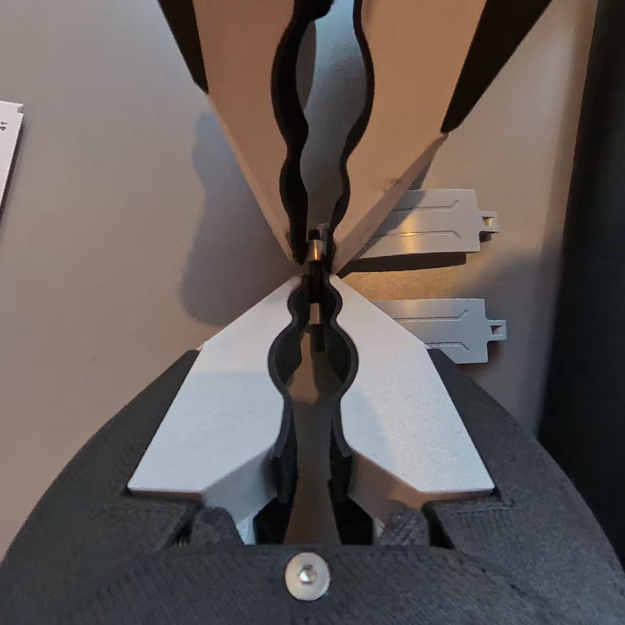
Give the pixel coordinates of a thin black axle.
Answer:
(317, 330)

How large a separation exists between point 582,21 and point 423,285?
0.131 metres

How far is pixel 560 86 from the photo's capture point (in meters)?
0.156

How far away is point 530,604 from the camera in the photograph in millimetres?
47

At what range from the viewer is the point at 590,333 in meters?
0.135

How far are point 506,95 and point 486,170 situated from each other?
3.4 cm

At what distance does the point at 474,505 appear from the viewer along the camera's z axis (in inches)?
2.43

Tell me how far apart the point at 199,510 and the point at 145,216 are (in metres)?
0.133

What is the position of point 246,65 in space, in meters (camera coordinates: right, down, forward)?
(-0.016, -0.061, 0.093)

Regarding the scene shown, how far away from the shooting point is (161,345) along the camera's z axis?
0.157 metres

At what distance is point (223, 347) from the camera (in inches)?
3.84

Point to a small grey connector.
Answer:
(315, 250)

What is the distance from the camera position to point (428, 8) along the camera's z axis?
3.06 inches

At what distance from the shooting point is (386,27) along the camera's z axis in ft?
0.268

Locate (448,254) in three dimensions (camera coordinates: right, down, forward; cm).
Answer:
(5.6, -2.4, 15.4)

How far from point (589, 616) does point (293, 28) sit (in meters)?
0.119
